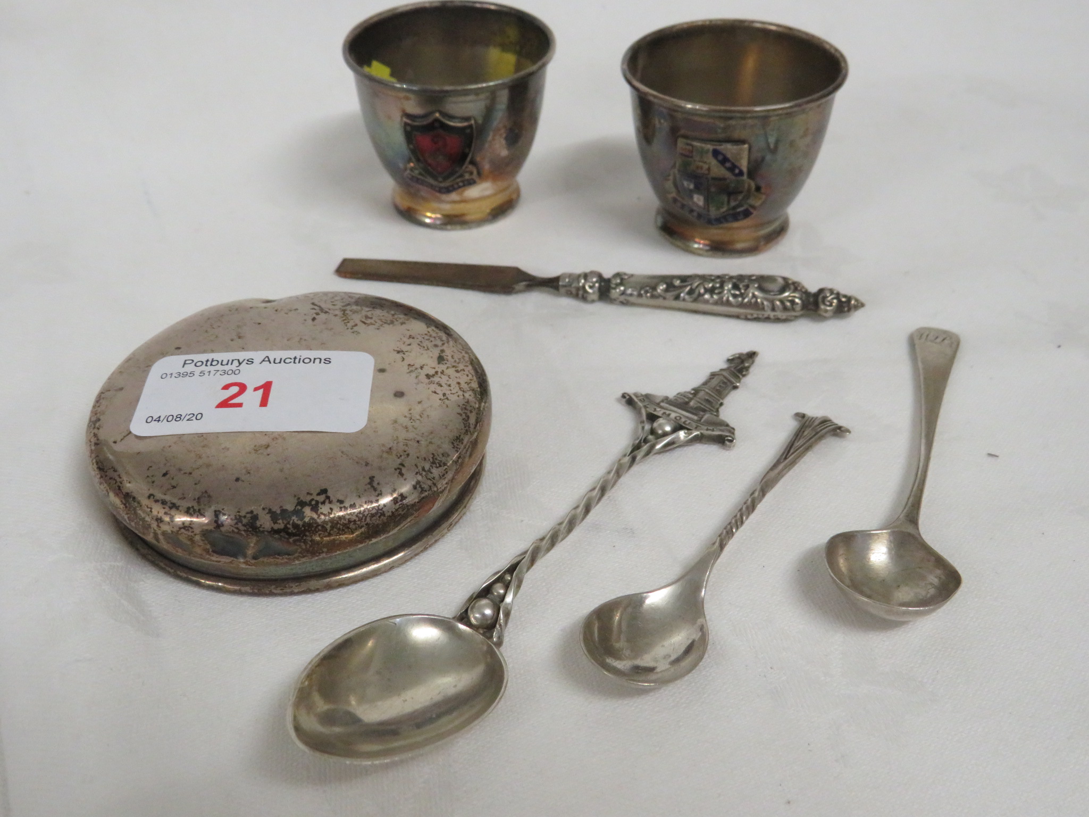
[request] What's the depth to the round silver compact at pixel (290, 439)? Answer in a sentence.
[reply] From where the picture was taken, the round silver compact at pixel (290, 439) is about 26.3 cm away.
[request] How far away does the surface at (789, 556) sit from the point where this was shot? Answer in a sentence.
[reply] The surface at (789, 556) lies at roughly 27.3 cm from the camera.
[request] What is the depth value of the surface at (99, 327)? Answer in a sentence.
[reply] The z-distance from the camera to the surface at (99, 327) is 33.7 cm.
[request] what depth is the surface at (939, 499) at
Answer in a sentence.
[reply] The camera's distance to the surface at (939, 499) comes out to 28.5 cm.
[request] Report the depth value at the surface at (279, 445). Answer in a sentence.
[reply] In camera coordinates, the surface at (279, 445) has a depth of 26.2 cm.
